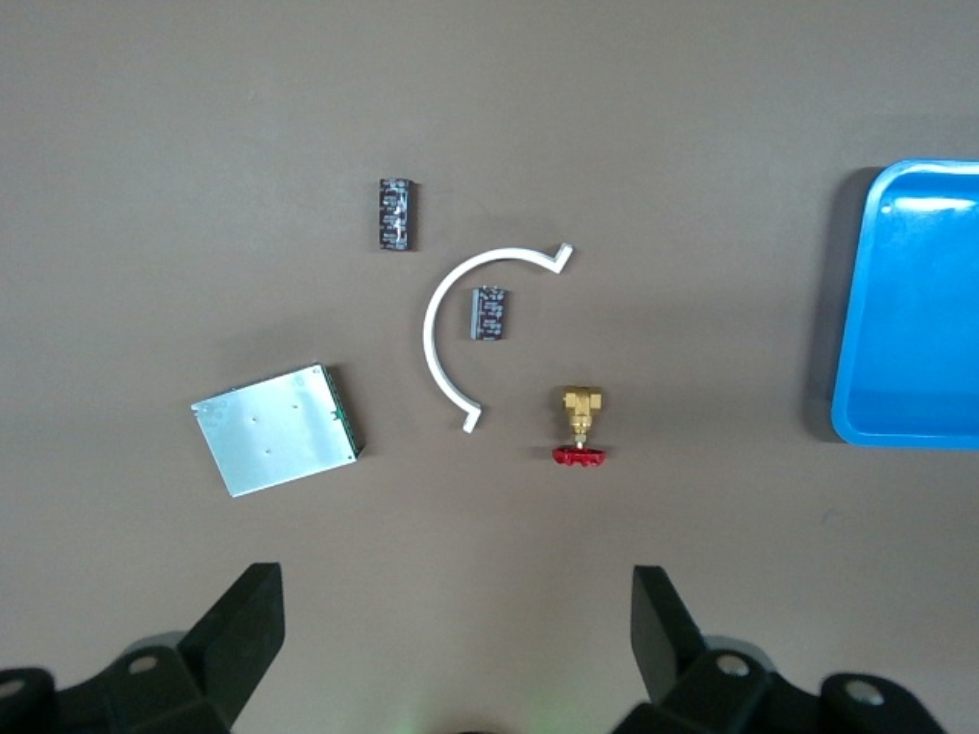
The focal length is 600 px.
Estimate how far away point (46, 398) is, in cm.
58.2
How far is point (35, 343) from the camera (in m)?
0.570
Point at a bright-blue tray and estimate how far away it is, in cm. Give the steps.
Pixel: (909, 358)
Opposite edges: (905, 161), (905, 445)
Size in the image = 445 - 161 = 284 px
Actual size ≈ 26.2 cm
Distance = focal length * actual size / size in the image = 600 * 26.2 / 284 = 55.4 cm
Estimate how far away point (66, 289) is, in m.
0.559
